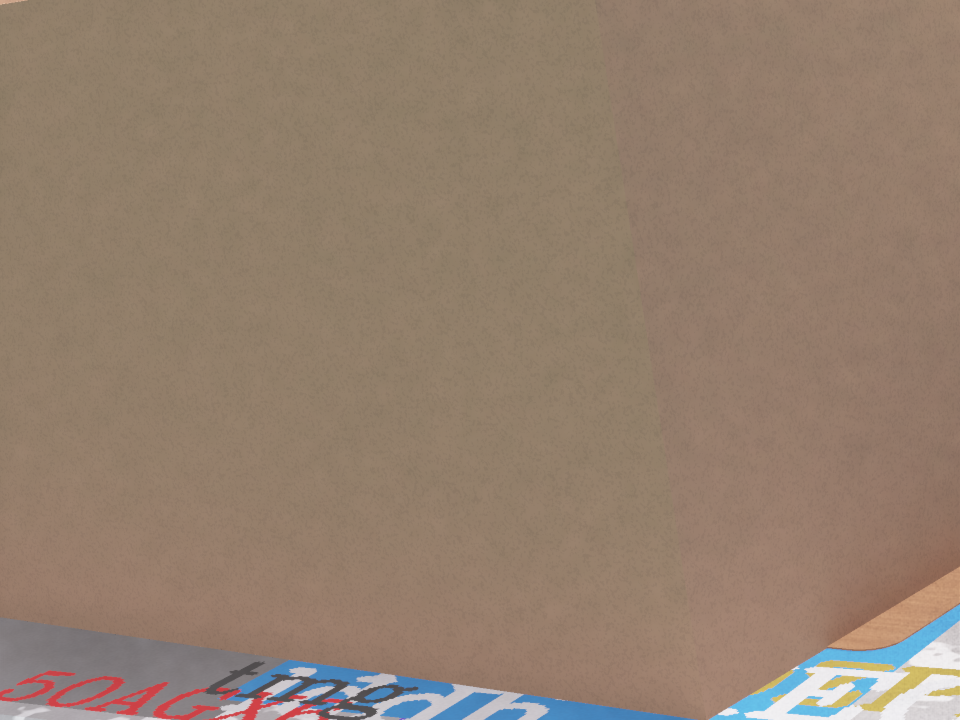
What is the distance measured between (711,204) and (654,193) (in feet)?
0.063

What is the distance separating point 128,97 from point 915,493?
21.2 cm

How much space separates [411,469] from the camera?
0.537 metres

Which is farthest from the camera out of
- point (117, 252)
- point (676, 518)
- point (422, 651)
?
point (117, 252)

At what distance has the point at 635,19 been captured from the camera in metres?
0.476

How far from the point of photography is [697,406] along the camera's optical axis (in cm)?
49.2

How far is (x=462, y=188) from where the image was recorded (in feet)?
1.654

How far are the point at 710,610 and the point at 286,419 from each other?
12.2 centimetres

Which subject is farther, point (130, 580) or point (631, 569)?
point (130, 580)

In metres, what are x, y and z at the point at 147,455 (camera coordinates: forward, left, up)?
(0.603, 0.086, -0.025)

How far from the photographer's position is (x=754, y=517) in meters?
0.507

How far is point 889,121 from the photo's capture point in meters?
0.544

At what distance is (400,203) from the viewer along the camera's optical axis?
0.518 metres

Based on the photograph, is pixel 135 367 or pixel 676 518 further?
pixel 135 367

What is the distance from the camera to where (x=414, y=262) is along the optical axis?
52.0 centimetres

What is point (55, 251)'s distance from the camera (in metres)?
0.607

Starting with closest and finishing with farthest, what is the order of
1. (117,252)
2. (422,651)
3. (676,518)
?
1. (676,518)
2. (422,651)
3. (117,252)

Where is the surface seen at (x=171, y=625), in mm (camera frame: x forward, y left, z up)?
(615, 81, -70)

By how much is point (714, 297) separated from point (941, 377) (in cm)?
9.1

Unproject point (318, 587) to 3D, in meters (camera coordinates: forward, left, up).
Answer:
(0.570, 0.039, -0.055)

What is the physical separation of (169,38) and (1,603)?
19.3cm

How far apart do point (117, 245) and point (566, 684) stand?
0.164m

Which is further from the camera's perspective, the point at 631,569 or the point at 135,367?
the point at 135,367
